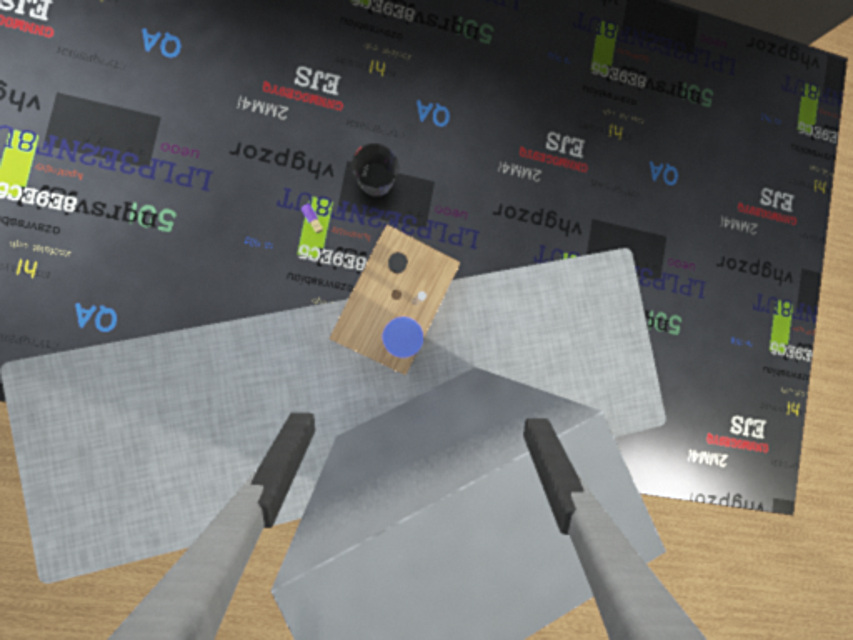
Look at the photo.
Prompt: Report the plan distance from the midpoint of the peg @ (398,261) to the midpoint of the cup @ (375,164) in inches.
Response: 4 in

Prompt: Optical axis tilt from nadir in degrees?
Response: 8 deg

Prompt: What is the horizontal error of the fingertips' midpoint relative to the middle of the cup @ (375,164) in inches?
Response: 8 in

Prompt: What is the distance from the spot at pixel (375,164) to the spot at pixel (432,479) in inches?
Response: 13 in

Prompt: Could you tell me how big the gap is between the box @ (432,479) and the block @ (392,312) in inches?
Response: 1 in

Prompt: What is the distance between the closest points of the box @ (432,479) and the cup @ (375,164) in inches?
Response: 8 in

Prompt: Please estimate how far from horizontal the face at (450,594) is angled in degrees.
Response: 0 deg

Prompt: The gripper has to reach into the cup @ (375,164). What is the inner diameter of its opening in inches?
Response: 2 in

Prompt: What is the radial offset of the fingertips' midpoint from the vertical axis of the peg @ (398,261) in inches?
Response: 4 in

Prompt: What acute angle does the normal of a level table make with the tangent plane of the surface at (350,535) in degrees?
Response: 0 deg

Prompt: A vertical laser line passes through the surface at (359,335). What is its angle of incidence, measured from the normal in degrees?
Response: 0 deg

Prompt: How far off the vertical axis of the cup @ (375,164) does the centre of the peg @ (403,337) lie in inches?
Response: 7 in

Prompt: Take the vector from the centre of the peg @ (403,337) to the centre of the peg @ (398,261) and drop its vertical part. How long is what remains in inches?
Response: 3 in

